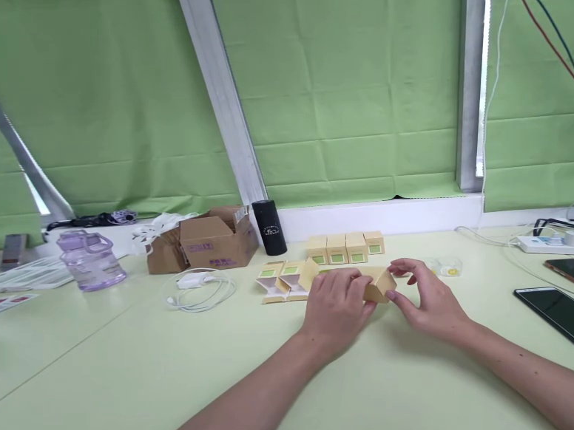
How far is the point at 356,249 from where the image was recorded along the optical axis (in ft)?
1.989

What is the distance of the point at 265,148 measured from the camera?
83.3cm

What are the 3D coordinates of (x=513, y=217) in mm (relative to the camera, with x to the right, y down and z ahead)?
(745, 16, 645)

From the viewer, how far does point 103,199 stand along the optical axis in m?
1.131

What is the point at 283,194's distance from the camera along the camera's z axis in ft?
3.004

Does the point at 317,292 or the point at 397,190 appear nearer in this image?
the point at 317,292

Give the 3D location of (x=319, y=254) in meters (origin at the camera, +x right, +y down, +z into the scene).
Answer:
(0.091, 0.142, 0.643)

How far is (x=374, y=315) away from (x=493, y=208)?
606mm

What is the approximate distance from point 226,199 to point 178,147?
28.2 centimetres

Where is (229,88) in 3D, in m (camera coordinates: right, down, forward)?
(-0.170, -0.518, 0.752)

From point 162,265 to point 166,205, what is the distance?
0.367 metres

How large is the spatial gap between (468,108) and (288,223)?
0.762 metres

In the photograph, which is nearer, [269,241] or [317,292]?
[317,292]

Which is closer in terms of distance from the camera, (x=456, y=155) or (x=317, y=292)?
(x=317, y=292)

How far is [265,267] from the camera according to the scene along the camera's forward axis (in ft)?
2.040

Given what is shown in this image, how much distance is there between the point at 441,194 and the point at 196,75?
0.938 meters

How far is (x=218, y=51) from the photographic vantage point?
710 mm

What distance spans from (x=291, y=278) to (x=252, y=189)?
18.25 inches

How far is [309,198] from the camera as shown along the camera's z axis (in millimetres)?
889

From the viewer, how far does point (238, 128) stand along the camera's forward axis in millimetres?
801

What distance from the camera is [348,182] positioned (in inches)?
32.60
